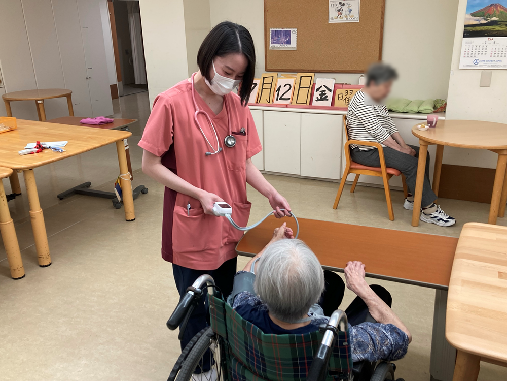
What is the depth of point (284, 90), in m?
4.473
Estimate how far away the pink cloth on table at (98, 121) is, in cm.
412.1
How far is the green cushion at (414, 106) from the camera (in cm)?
365.8
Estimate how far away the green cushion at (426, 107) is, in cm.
370.1
